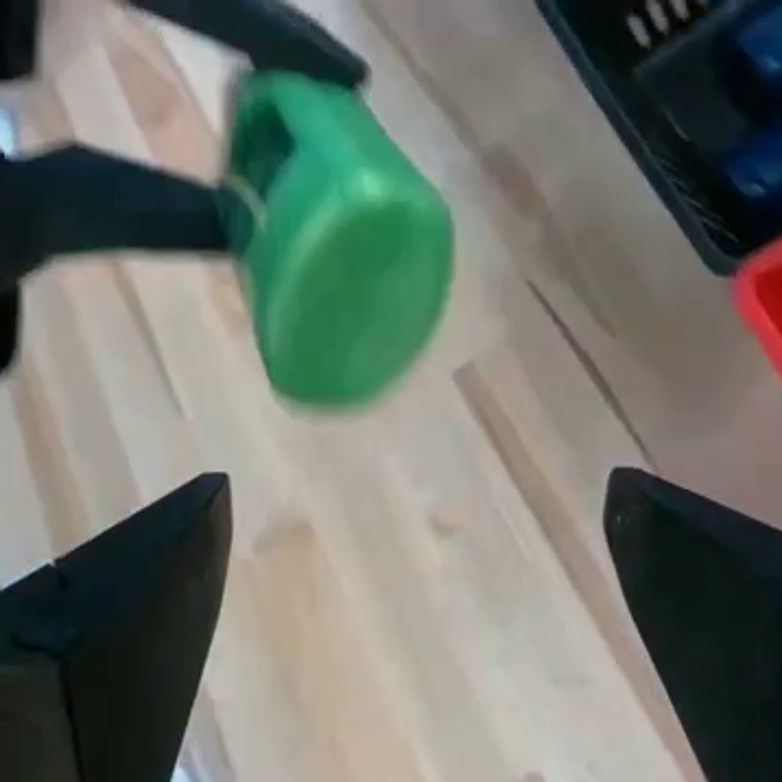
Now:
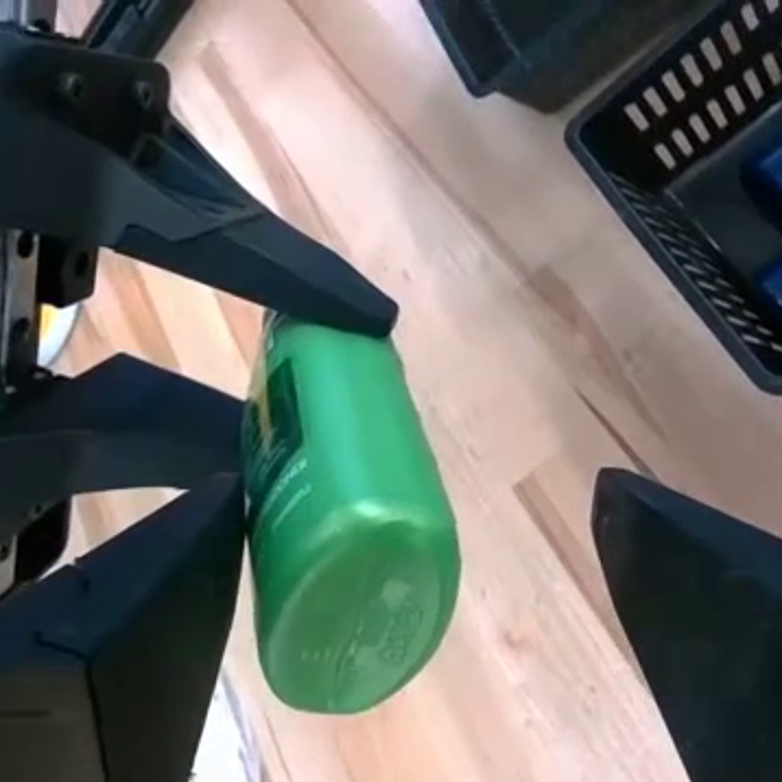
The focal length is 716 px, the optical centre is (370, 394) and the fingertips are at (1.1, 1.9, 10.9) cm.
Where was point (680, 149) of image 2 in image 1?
[654, 23]
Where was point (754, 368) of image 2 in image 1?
[708, 249]
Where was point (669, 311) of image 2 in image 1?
[625, 201]
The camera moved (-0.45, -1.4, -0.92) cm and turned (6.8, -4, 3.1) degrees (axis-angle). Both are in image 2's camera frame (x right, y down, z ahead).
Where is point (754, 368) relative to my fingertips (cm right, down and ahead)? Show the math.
In image 1: (708, 249)
Lens distortion: small
Without the rotation = (708, 249) rotated by (-6.8, 4, -3.1) degrees = (758, 313)
Parallax in y = 313 − 368 = -55 px
Pixels from centre = 313 − 394 = -81 px
Depth = (focal length × move down − pixels from centre × move ahead) / parallax = (716 × (-1.4) − (-81) × (-0.92)) / (-55) = (-1002.4 − 74.52) / (-55) = -1076.92 / (-55) = 19.6 cm
Right of the camera = (x − centre x) × depth / focal length = (754 − 370) × 19.6 / 716 = 10.5 cm
Down from the camera = (y − centre y) × depth / focal length = (368 − 394) × 19.6 / 716 = -0.7 cm
Offset = (right, down, depth) − fingertips = (10.5, -0.7, 19.6) − (1.1, 1.9, 10.9) = (9.4, -2.6, 8.7) cm
Between the fingers? no
